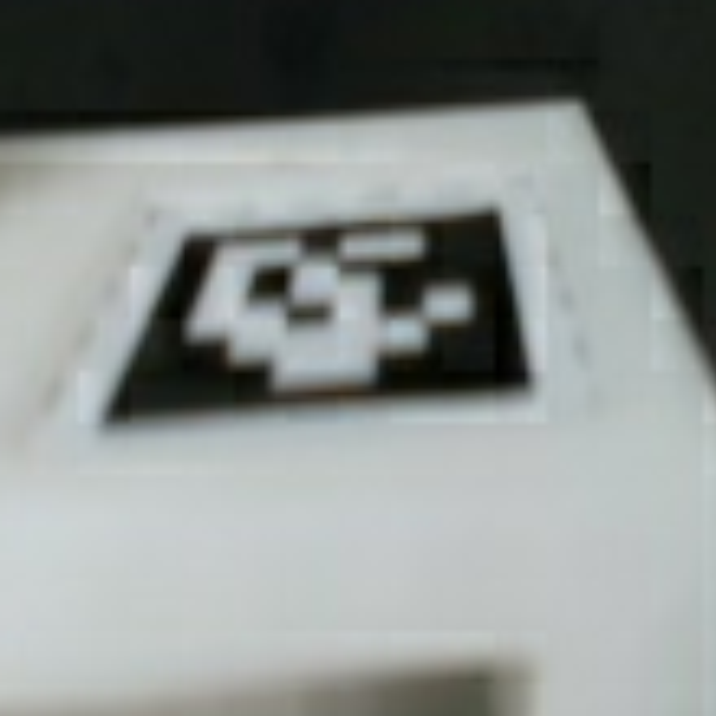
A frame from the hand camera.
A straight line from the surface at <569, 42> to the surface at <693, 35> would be 1.6 centimeters long.
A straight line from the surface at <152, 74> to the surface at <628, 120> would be 6.1 centimeters long.
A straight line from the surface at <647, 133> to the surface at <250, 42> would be 5.2 centimeters long.
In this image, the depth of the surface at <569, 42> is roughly 13.0 centimeters.
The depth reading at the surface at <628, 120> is 13.2 centimeters.
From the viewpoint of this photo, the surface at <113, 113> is 13.4 centimeters away.
